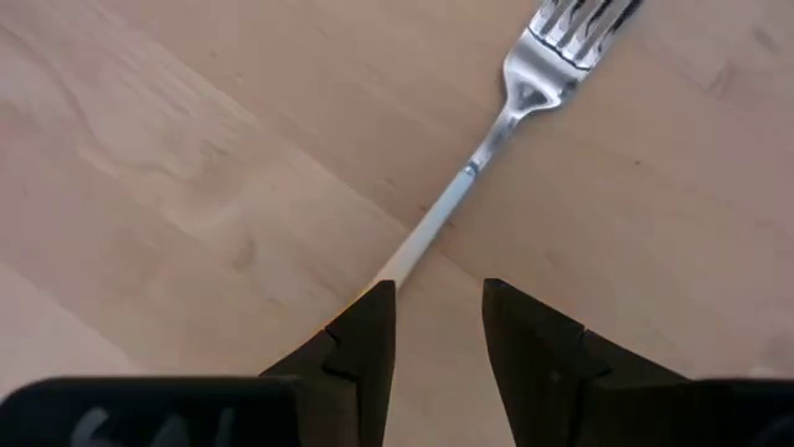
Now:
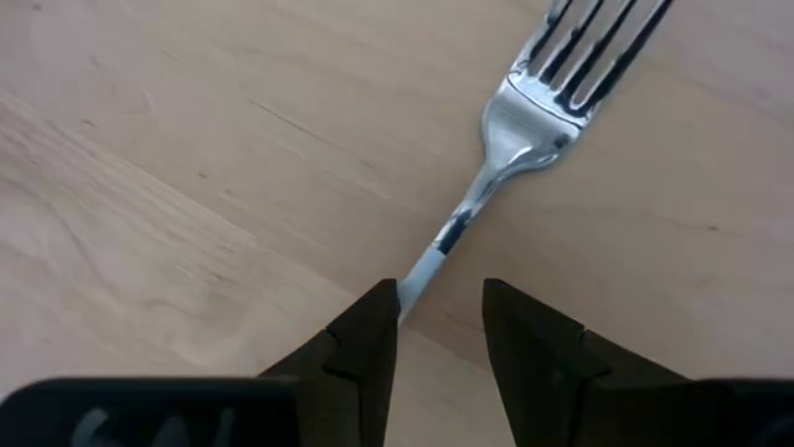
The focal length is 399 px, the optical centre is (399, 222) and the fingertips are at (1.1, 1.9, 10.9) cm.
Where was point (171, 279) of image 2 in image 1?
[168, 147]
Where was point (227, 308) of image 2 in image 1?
[226, 182]
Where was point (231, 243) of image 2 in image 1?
[233, 121]
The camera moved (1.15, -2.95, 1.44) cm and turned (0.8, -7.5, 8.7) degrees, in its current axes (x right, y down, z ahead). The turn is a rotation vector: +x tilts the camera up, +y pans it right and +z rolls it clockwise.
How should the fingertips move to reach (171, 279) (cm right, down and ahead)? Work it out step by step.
Same point in image 1: (168, 147)
Lens distortion: small
Corrected for the turn = (168, 147) rotated by (-0.8, 7.5, -8.7) degrees = (226, 187)
Shift in y = 187 − 279 = -92 px
Pixels from centre = 187 − 222 = -35 px
Depth = (focal length × move down − pixels from centre × move ahead) / shift = (399 × (-2.95) − (-35) × 1.44) / (-92) = (-1177.05 − (-50.4)) / (-92) = -1126.65 / (-92) = 12.2 cm
Right of the camera = (x − centre x) × depth / focal length = (171 − 399) × 12.2 / 399 = -7.0 cm
Down from the camera = (y − centre y) × depth / focal length = (279 − 222) × 12.2 / 399 = 1.7 cm
Offset = (right, down, depth) − fingertips = (-7.0, 1.7, 12.2) − (1.1, 1.9, 10.9) = (-8.1, -0.2, 1.3) cm
Would closing now pinch that exact spot? no
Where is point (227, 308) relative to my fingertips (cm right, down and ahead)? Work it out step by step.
Same point in image 1: (226, 182)
Lens distortion: small
Corrected for the turn = (226, 182) rotated by (-0.8, 7.5, -8.7) degrees = (282, 211)
Shift in y = 211 − 308 = -97 px
Pixels from centre = 211 − 222 = -11 px
Depth = (focal length × move down − pixels from centre × move ahead) / shift = (399 × (-2.95) − (-11) × 1.44) / (-97) = (-1177.05 − (-15.84)) / (-97) = -1161.21 / (-97) = 12.0 cm
Right of the camera = (x − centre x) × depth / focal length = (227 − 399) × 12.0 / 399 = -5.2 cm
Down from the camera = (y − centre y) × depth / focal length = (308 − 222) × 12.0 / 399 = 2.6 cm
Offset = (right, down, depth) − fingertips = (-5.2, 2.6, 12.0) − (1.1, 1.9, 10.9) = (-6.3, 0.7, 1.1) cm
Would closing now pinch that exact spot? no
